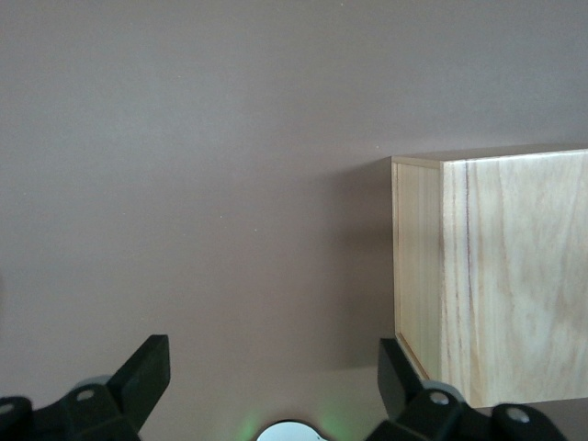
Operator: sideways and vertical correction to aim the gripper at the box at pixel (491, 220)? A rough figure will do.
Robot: 246 millimetres to the right, 43 millimetres up.
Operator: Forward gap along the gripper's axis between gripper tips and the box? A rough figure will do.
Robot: 272 millimetres.
